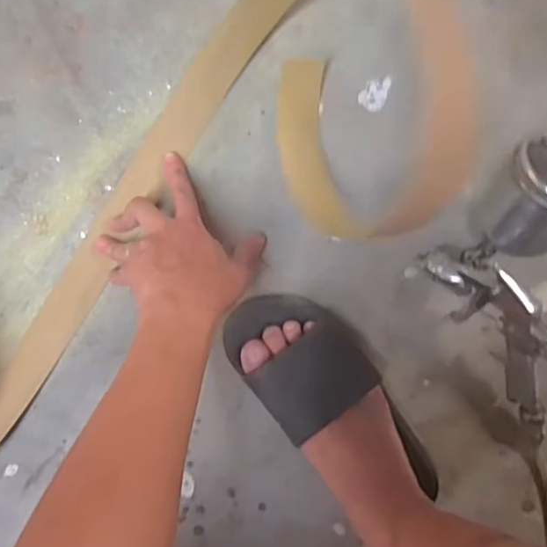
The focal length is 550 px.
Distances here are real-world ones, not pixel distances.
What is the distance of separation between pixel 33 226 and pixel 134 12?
239 millimetres

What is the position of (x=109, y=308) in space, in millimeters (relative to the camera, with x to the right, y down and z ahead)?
(-170, 35, 559)

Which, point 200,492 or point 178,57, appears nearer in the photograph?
point 178,57

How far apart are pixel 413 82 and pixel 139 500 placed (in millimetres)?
432

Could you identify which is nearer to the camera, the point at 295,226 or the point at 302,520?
the point at 295,226

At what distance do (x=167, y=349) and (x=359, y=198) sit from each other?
26.4cm

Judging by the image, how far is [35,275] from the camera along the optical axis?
0.550 m

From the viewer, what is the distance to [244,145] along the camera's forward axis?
539mm

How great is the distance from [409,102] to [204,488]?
17.51 inches

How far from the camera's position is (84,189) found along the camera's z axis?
535 millimetres

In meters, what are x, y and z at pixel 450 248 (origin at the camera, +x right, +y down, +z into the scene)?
(0.169, -0.028, 0.562)

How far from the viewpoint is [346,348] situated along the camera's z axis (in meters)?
0.560

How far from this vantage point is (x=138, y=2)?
0.493 meters

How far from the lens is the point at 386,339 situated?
1.915 feet

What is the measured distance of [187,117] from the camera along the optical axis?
527 mm

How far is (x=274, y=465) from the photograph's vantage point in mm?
608

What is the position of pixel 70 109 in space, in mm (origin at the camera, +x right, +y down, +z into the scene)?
(-204, -165, 514)

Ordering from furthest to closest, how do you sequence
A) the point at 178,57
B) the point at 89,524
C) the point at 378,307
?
1. the point at 378,307
2. the point at 178,57
3. the point at 89,524

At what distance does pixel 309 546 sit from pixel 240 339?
234 mm

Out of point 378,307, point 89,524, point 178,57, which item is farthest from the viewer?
point 378,307

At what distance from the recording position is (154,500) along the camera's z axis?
1.080 ft

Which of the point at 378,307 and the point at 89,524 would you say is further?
the point at 378,307

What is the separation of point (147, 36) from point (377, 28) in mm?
225
